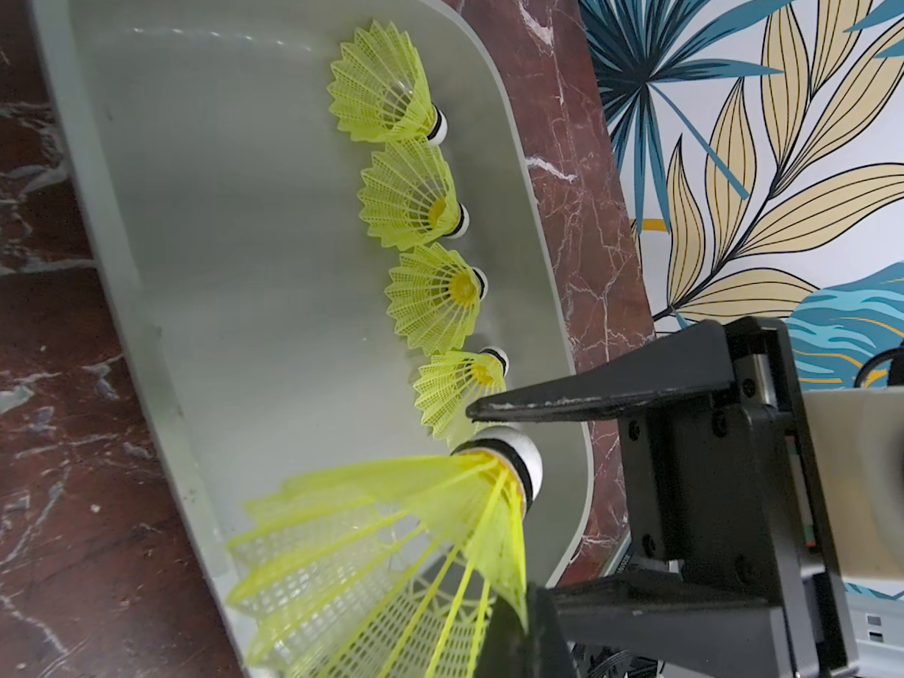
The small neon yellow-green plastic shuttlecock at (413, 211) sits 31.7 centimeters from the camera.
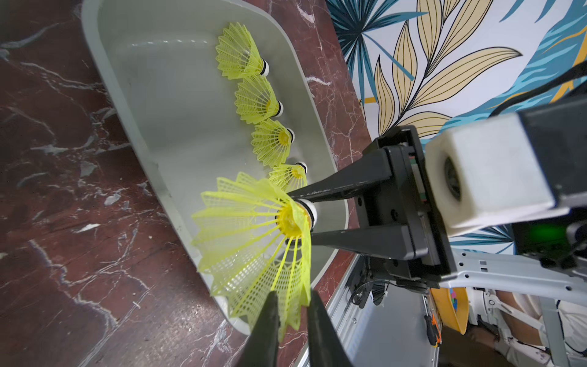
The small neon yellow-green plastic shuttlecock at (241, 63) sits 29.7 centimeters from the camera.
